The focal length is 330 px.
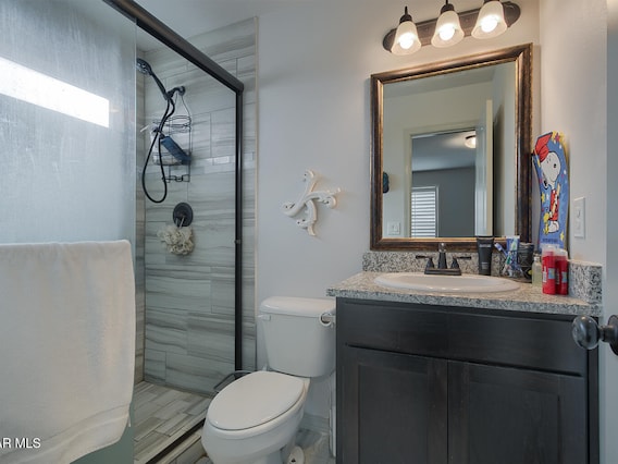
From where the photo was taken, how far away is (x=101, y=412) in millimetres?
987

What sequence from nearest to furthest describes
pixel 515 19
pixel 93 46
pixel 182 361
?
pixel 93 46 → pixel 515 19 → pixel 182 361

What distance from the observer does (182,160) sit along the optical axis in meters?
2.16

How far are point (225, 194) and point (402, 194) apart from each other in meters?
1.07

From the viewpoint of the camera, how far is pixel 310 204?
5.82 ft

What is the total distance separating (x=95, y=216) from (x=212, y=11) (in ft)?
4.94

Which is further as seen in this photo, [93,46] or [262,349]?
[262,349]

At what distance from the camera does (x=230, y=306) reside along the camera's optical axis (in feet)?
6.59

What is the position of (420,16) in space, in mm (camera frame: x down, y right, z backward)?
(-1066, 555, -1607)

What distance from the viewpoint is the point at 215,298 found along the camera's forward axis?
81.2 inches

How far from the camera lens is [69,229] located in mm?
1027

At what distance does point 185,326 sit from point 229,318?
0.37 m

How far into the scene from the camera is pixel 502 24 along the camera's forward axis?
54.7 inches

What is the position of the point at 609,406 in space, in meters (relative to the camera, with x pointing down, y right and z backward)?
(0.35, 0.61, -0.65)

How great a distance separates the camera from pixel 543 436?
97cm

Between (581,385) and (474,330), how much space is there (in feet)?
0.99

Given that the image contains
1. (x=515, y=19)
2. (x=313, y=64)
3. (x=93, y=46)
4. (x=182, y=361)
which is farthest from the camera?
(x=182, y=361)

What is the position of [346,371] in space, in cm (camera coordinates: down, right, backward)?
(52, 14, -122)

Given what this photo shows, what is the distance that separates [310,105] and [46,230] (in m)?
1.35

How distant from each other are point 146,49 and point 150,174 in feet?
2.97

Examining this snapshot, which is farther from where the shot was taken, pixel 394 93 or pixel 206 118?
pixel 206 118

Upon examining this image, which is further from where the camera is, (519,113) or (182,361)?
(182,361)

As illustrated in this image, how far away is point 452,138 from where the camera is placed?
1.56m
